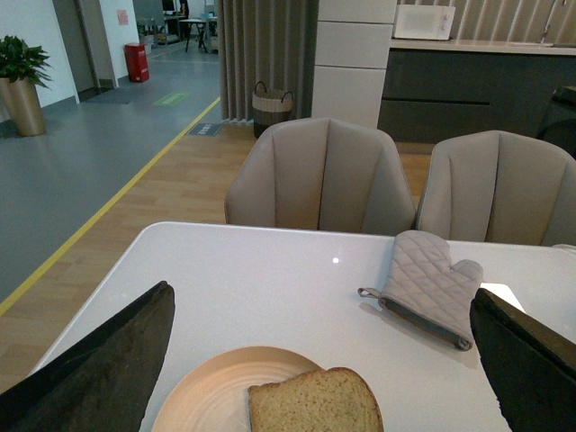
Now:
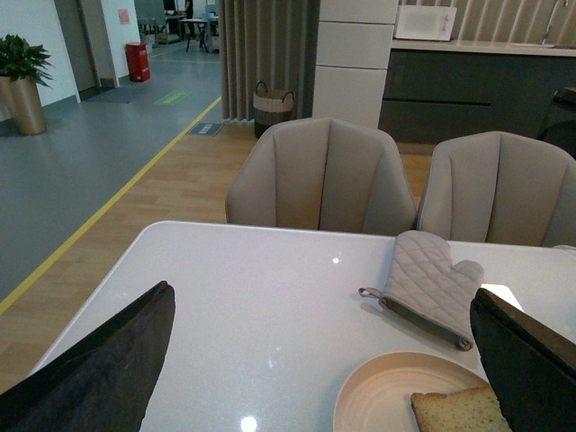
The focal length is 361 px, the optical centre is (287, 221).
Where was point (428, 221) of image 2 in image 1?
[428, 221]
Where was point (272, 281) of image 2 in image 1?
[271, 281]
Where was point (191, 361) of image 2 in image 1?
[190, 362]
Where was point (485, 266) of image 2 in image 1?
[484, 266]
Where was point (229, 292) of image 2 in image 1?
[229, 293]
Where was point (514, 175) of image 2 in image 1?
[513, 175]
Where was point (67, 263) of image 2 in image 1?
[66, 264]
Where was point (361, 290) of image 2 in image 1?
[360, 290]
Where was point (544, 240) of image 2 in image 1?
[543, 239]
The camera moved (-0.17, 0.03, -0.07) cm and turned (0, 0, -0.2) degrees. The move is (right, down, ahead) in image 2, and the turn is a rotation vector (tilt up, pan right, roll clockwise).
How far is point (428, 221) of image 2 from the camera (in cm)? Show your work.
Match in image 1: (428, 221)
Lens distortion: small
Without the rotation = (428, 221) rotated by (0, 0, 0.2) degrees = (428, 221)
Disparity in x = 428 - 428 = 0 px, too small to triangulate
Estimated depth ≈ 81.8 cm
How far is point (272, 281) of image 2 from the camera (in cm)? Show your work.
Match in image 1: (271, 281)
Lens distortion: small
Without the rotation = (271, 281) rotated by (0, 0, 0.2) degrees = (271, 281)
Disparity in x = 271 - 272 = -1 px, too small to triangulate
Estimated depth ≈ 64.1 cm
